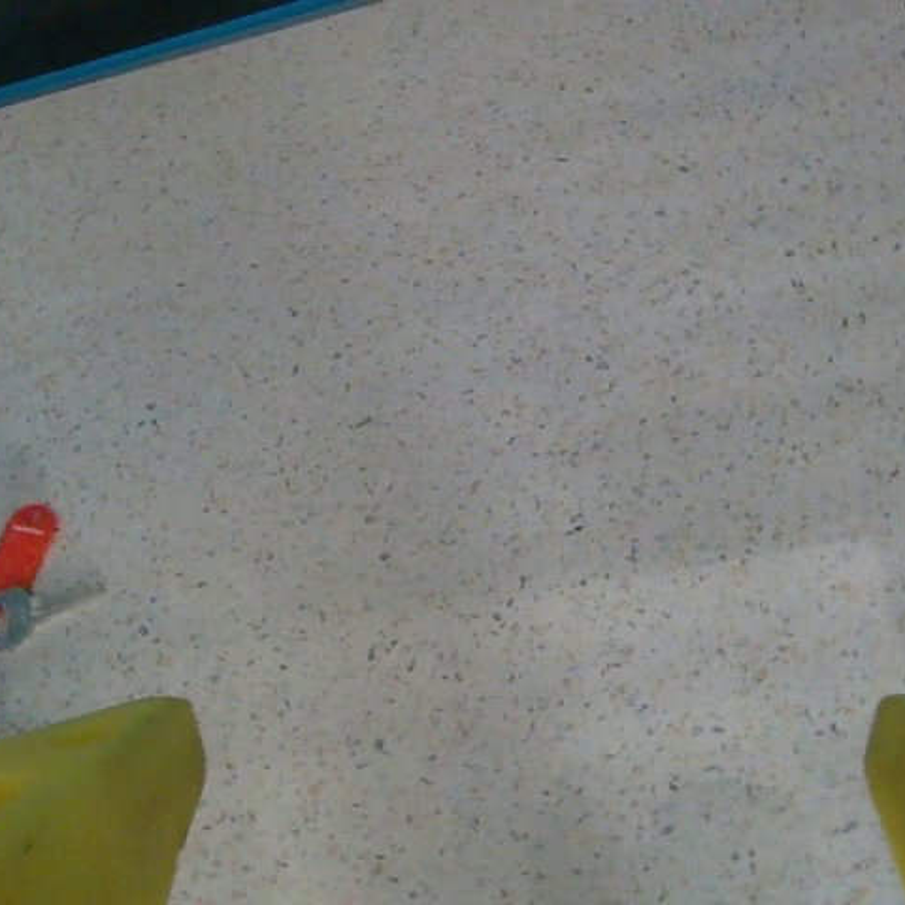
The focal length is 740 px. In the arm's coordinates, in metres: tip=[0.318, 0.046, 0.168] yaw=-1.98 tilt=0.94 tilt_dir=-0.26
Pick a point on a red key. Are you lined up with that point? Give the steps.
Red key: pixel (19, 553)
Where the gripper would land if it went straight down: (630, 791)
Error right in the picture ~ -0.249 m
Error up in the picture ~ 0.094 m
Picture right, in the arm's axes = (cos(yaw), sin(yaw)) = (cos(-1.98), sin(-1.98)) = (-0.398, -0.917)
Picture up, in the arm's axes = (-sin(yaw), cos(yaw)) = (0.917, -0.398)
Move = error right * picture right + error up * picture up = -0.249 * (-0.398, -0.917) + 0.094 * (0.917, -0.398) = (0.185, 0.191) m
Target = tip + move = (0.318, 0.046) + (0.185, 0.191) = (0.503, 0.237) m
Length of the move = sqrt(0.185**2 + 0.191**2) = 0.266 m
Lined up (within 0.02 m)? 0.266 >= 0.02, so no
